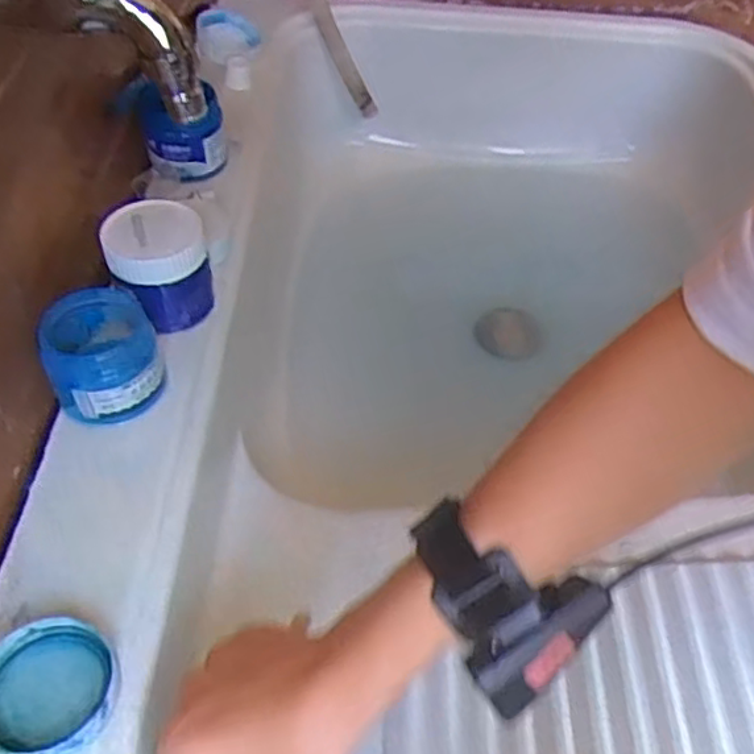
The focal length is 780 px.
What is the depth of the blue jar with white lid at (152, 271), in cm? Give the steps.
Endpoints: (159, 199), (160, 334)
Actual span ≈ 8.0 cm
Apparent span = √((160 − 159)² + (334 − 199)²) = 135 px
Depth = focal length × actual span ÷ apparent span = 780 × 8.0 ÷ 135 = 46.2 cm
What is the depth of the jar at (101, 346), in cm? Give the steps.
Endpoints: (101, 286), (101, 424)
Actual span ≈ 7.4 cm
Apparent span = 424 − 286 = 138 px
Depth = focal length × actual span ÷ apparent span = 780 × 7.4 ÷ 138 = 41.8 cm
